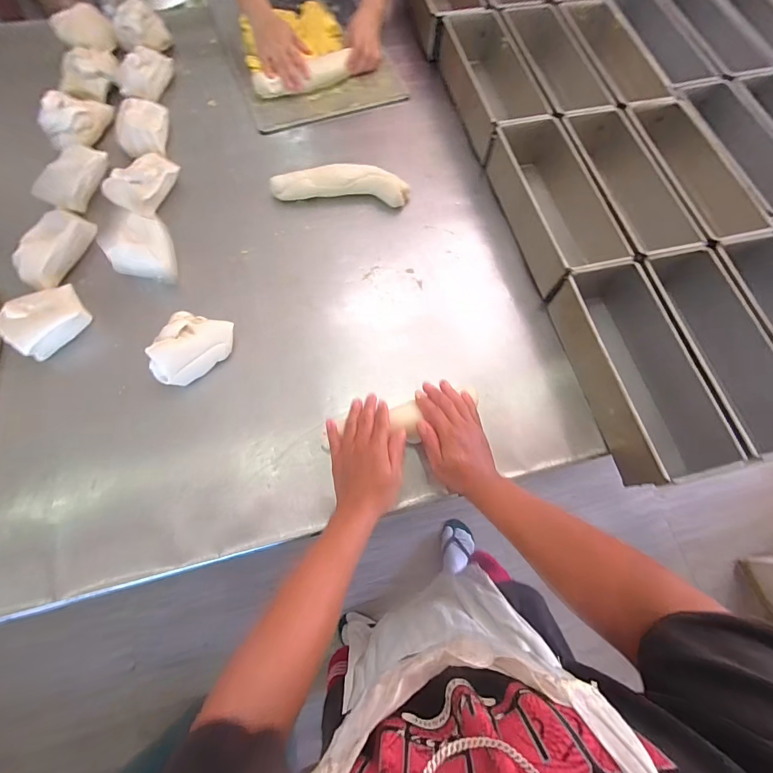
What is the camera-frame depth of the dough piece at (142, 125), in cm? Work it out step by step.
Opposite edges: (135, 98), (135, 159)
Real size across the view ≈ 11.4 cm
Size in pixels = 159 - 98 = 61 px
Focal length ≈ 380 px
Distance = focal length × real size / size in pixels = 380 × 11.4 / 61 = 71.0 cm
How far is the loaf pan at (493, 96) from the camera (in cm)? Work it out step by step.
Opposite edges: (487, 9), (481, 164)
Real size across the view ≈ 31.6 cm
Size in pixels = √((487 - 481)² + (164 - 9)²) = 155 px
Distance = focal length × real size / size in pixels = 380 × 31.6 / 155 = 77.5 cm
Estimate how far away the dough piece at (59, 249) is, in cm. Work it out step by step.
Opposite edges: (78, 215), (23, 282)
Real size across the view ≈ 14.2 cm
Size in pixels = √((78 - 23)² + (282 - 215)²) = 87 px
Distance = focal length × real size / size in pixels = 380 × 14.2 / 87 = 62.0 cm
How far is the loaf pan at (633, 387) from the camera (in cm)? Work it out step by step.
Opposite edges: (589, 271), (687, 476)
Real size across the view ≈ 34.1 cm
Size in pixels = √((687 - 589)² + (476 - 271)²) = 227 px
Distance = focal length × real size / size in pixels = 380 × 34.1 / 227 = 57.1 cm
